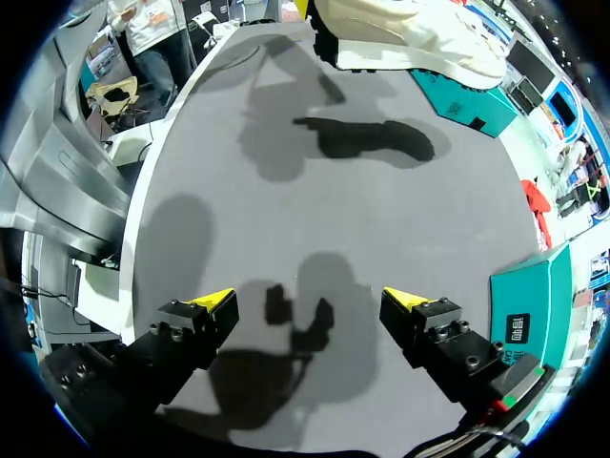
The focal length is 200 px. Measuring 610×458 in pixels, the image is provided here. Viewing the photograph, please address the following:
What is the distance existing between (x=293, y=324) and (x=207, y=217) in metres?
0.184

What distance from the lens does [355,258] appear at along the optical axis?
25.6 cm

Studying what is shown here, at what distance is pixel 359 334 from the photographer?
22.2 centimetres

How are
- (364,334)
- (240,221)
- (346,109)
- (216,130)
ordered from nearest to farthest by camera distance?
(364,334) → (240,221) → (216,130) → (346,109)

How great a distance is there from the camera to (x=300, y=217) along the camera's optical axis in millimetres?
269

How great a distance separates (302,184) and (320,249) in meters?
0.096

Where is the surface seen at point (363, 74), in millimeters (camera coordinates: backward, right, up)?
(-413, 147, 378)

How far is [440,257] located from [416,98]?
0.406 m

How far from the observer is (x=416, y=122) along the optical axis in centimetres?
36.2

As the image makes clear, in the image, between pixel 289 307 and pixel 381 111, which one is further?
pixel 381 111

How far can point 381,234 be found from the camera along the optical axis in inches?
10.59

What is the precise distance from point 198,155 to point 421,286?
0.408m

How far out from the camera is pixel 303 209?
0.273 meters

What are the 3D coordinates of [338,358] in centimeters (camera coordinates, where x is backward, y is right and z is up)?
(-21.0, 4.0, -17.4)

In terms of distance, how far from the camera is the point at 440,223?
28.3 cm

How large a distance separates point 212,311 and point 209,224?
7.93 inches

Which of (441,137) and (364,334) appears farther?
(441,137)

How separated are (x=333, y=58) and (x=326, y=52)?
0.59 inches

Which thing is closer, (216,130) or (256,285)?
(256,285)

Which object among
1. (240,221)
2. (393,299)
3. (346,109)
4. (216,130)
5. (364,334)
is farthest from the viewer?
(346,109)

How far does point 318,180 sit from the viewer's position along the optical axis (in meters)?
0.290

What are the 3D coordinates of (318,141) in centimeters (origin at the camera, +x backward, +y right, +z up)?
(-31.6, 1.9, 12.9)

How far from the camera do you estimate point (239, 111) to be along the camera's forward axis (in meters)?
0.333
